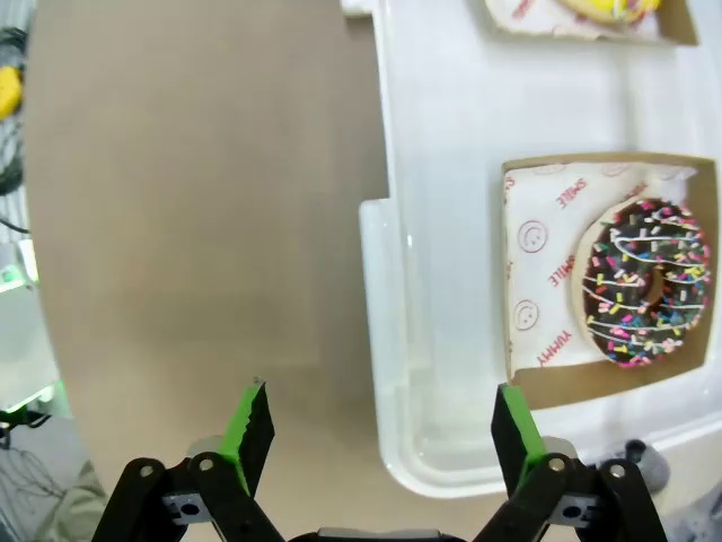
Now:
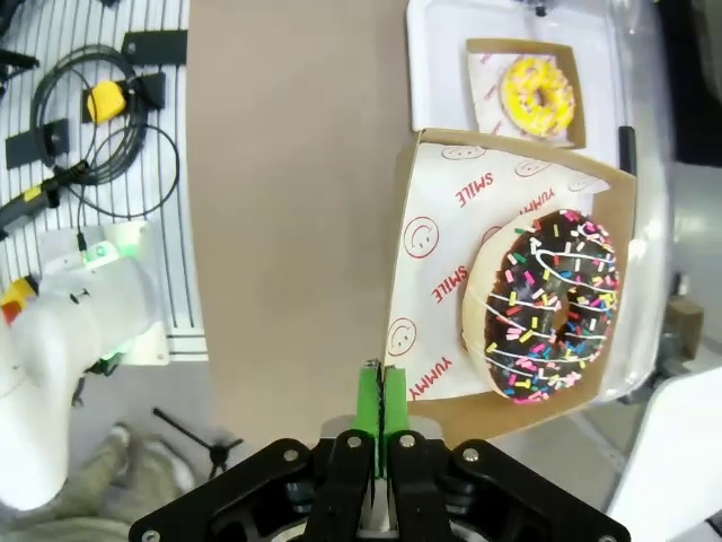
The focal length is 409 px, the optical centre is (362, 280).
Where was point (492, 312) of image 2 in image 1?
moved
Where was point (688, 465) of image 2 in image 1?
out of view
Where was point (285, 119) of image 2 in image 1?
[136, 49]
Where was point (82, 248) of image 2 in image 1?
out of view
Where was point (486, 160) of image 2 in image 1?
moved
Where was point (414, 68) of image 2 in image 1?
out of view
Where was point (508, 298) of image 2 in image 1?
moved
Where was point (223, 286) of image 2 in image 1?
[76, 330]
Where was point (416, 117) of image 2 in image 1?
out of view
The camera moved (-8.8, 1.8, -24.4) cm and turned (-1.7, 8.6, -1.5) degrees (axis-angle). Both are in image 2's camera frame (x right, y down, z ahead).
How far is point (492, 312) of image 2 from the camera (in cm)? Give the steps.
In image 1: it moved, so can't triangulate
Estimated depth: about 15.6 cm
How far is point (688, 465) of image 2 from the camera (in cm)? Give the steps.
In image 1: out of view, so can't triangulate
Estimated depth: about 68.7 cm
